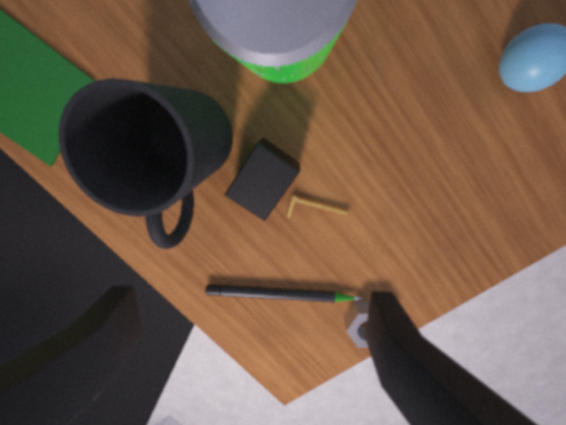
true distance the nut near (354, 319) to the mug near (143, 148) ... 229 mm.
nearer to lens (the block near (263, 178) / the pen near (277, 293)) ... The block.
depth to the hex key near (313, 203) ... 261 mm.
front-most of the ball near (537, 57), the nut near (354, 319) ... The ball.
